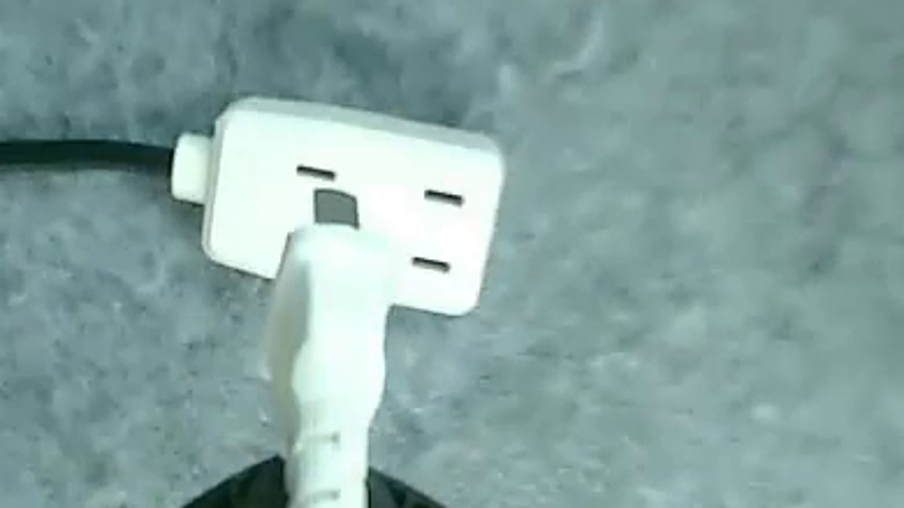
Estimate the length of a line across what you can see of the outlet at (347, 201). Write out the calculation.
True span: about 5.7 cm
Edges: (172, 165), (492, 231)
Span in the image = sqrt((492 - 172)^2 + (231 - 165)^2) = 327 px
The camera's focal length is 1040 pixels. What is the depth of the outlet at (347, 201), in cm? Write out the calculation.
Distance = focal length * true span / span in the image = 1040 * 5.7 / 327 = 18.1 cm
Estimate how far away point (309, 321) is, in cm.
11.5
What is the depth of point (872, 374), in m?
0.21
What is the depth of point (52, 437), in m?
0.21
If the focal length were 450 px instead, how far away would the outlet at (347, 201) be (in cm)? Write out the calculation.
Distance = focal length * true span / span in the image = 450 * 5.7 / 327 = 7.8 cm
